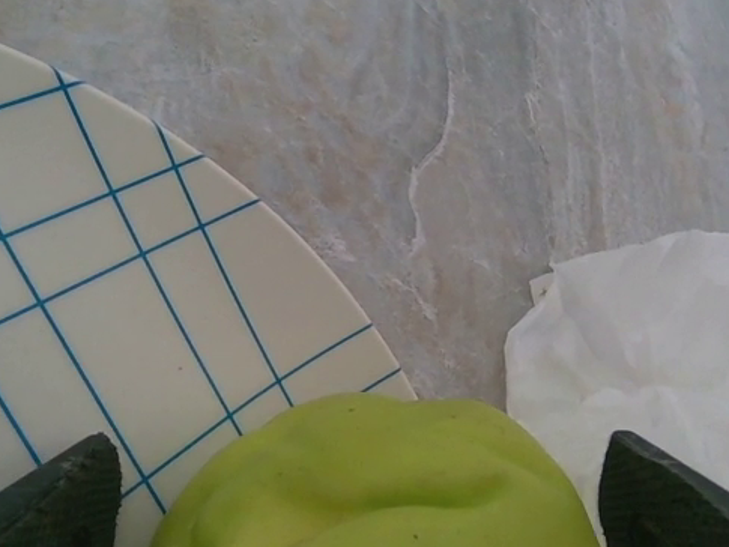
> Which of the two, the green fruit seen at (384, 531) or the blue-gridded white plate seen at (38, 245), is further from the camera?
The blue-gridded white plate, I'd say.
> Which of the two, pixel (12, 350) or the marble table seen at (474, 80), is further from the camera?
The marble table seen at (474, 80), I'd say.
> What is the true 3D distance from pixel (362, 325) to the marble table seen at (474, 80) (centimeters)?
roughly 11.3cm
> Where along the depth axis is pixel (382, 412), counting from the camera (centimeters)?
It's roughly 8.5cm from the lens.
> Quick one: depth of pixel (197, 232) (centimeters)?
11.5cm or so.
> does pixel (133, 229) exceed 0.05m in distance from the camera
Yes
